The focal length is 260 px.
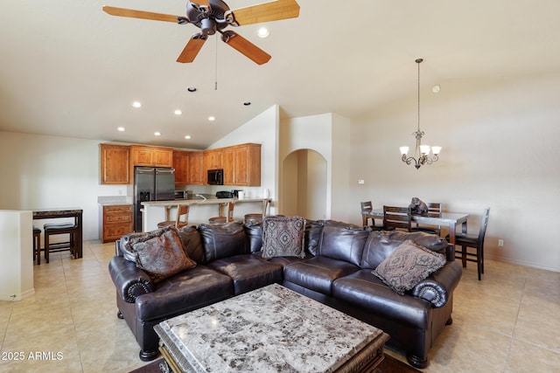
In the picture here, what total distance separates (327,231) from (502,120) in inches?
159

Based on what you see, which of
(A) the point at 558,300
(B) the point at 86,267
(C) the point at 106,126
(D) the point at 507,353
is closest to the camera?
(D) the point at 507,353

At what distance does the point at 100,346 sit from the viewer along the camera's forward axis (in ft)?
7.39

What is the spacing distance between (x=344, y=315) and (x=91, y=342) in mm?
2204

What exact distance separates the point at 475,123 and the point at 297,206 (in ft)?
15.9

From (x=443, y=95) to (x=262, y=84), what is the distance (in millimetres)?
3698

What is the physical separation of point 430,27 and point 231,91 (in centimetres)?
319

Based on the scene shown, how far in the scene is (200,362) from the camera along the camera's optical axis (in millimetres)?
1317

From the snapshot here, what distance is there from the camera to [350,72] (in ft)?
15.0

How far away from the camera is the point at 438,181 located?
214 inches

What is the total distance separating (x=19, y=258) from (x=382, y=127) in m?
6.76

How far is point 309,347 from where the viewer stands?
1443 millimetres

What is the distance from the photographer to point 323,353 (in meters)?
1.39

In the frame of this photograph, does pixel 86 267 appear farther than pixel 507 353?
Yes

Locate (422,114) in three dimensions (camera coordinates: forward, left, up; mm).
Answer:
(5625, -3047, 1537)

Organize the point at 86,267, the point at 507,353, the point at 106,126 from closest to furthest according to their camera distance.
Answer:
the point at 507,353 < the point at 86,267 < the point at 106,126

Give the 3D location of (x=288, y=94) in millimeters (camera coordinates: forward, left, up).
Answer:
(5207, -165, 1822)

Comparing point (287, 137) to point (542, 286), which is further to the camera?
point (287, 137)

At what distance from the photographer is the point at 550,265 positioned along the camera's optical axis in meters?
4.34

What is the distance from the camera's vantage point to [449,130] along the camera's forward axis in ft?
17.3

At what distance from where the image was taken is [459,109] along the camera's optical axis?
203 inches

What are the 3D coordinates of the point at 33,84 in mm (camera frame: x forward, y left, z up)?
(3723, 3493, 1452)

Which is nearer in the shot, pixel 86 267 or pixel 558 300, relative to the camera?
pixel 558 300
